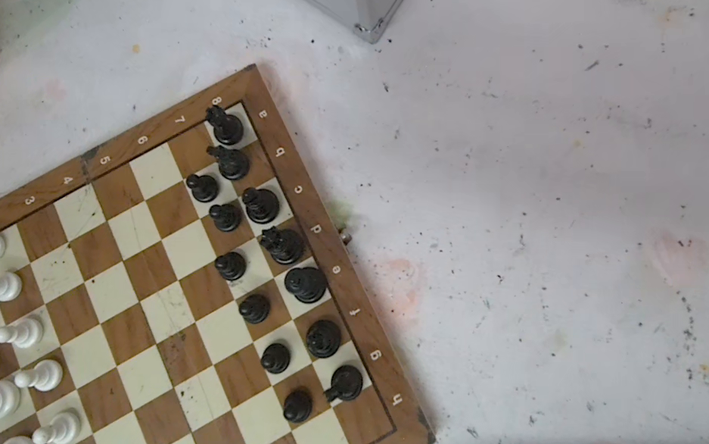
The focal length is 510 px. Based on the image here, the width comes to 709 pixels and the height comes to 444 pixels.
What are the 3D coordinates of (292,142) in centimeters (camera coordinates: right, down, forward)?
(-3.7, -4.5, 31.6)

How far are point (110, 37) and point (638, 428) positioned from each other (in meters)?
0.407

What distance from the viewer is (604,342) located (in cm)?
29.2

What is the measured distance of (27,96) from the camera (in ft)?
1.173

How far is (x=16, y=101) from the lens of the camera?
35.8 cm

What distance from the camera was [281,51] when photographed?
1.122ft

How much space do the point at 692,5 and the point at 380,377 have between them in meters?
0.300

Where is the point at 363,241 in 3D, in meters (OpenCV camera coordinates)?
(0.007, 0.011, 0.317)

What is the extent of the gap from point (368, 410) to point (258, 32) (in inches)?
9.32

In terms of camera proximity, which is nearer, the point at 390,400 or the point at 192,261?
the point at 390,400

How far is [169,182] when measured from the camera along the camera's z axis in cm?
31.9

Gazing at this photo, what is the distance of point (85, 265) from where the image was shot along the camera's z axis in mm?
317

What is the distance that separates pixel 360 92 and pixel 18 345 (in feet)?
0.799

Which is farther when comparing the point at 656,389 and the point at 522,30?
the point at 522,30

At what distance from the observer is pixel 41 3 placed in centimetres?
36.7

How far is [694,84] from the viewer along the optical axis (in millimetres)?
309

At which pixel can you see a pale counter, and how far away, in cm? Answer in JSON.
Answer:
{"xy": [659, 204], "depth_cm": 30.0}
